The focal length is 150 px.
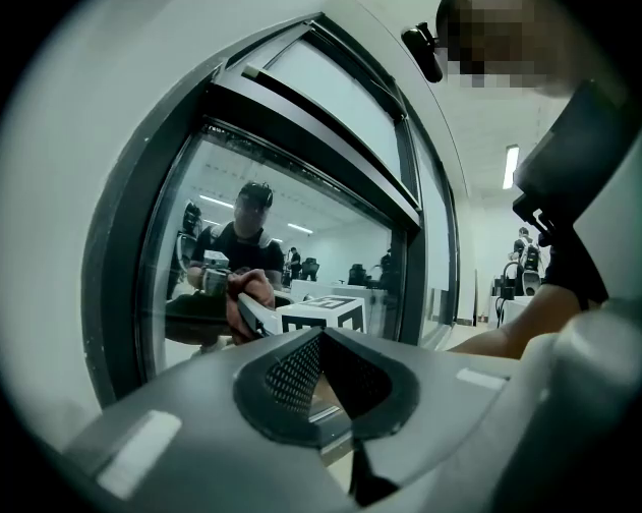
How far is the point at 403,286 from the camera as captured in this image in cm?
71.6

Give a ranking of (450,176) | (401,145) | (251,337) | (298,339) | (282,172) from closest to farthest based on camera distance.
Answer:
(298,339)
(251,337)
(282,172)
(401,145)
(450,176)

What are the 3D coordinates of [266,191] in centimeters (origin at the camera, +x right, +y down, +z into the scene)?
(-14.2, -16.6, 36.5)

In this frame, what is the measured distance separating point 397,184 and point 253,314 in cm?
62.7

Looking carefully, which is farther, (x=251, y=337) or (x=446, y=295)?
(x=446, y=295)

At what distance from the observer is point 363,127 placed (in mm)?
569

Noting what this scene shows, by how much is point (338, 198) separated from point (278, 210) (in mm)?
214

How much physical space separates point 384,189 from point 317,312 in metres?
0.473

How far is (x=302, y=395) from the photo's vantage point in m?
0.075

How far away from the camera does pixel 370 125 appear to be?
0.615m

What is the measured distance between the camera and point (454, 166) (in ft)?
6.333

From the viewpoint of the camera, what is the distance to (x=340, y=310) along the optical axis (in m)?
0.142

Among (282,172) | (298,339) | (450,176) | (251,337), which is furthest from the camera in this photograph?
(450,176)

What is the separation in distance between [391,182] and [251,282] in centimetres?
56.9

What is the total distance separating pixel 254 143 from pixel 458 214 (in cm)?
340.0

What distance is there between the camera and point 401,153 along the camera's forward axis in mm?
776

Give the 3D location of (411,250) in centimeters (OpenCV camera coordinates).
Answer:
(46.8, -2.8, 72.6)

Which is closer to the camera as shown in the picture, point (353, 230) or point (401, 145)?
point (353, 230)

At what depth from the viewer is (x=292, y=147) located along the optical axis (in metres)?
0.325

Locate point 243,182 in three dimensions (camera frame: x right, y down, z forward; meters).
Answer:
(-0.192, -0.182, 0.335)

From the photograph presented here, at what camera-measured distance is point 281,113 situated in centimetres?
23.7

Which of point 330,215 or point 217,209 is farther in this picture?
point 330,215

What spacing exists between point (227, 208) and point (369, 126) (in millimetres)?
758
